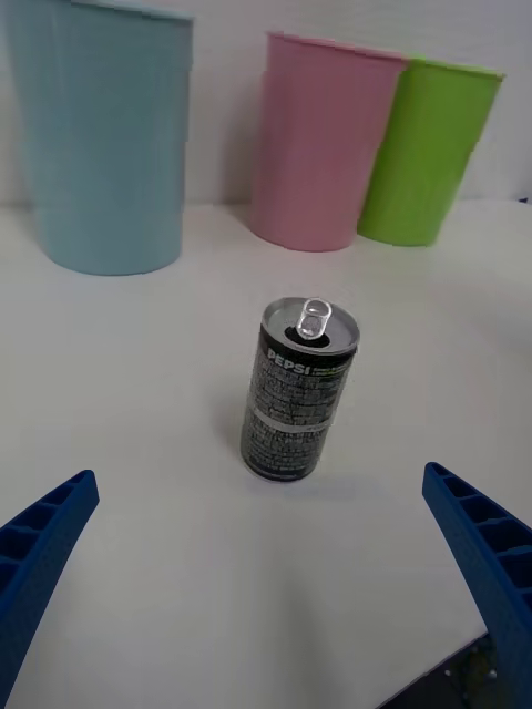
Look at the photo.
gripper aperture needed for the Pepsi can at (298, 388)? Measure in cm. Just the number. 5.0
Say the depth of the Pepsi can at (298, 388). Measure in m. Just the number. 0.224
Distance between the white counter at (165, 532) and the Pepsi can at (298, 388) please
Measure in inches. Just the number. 4.1
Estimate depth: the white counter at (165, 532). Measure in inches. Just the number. 9.1
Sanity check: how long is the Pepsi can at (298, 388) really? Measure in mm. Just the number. 112
